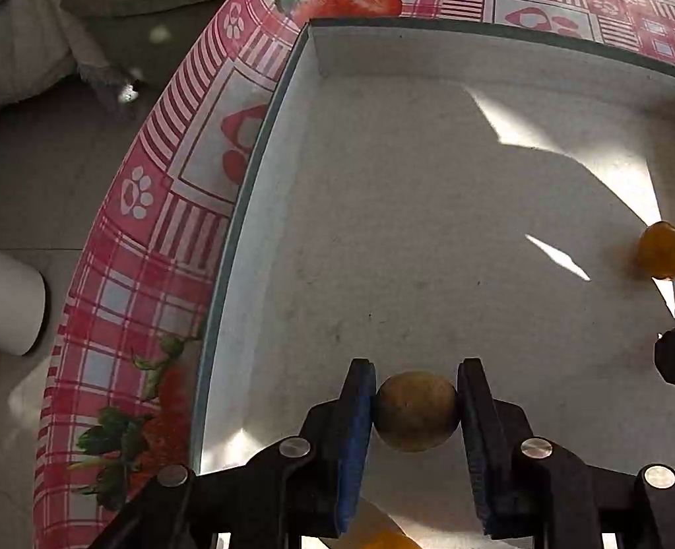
[request] Give me the depth of the surface at (204, 110).
[A] 109 mm
[B] 74 mm
[C] 160 mm
[D] 50 mm
[reply] [C]
[request] Where along the depth axis is the surface at (509, 177), counting from the camera?
[A] 50 mm
[B] 28 mm
[C] 87 mm
[D] 152 mm
[reply] [D]
[request] distance from the surface at (204, 110) to the surface at (95, 282)?
[A] 85 mm
[B] 123 mm
[C] 59 mm
[reply] [A]
[request] Determine whether the surface at (612, 478) or the surface at (95, 282) is closer to the camera.
[A] the surface at (95, 282)
[B] the surface at (612, 478)
[reply] [B]
[request] how far apart the surface at (439, 302) and the surface at (175, 452)
[A] 115 mm
[B] 246 mm
[reply] [A]
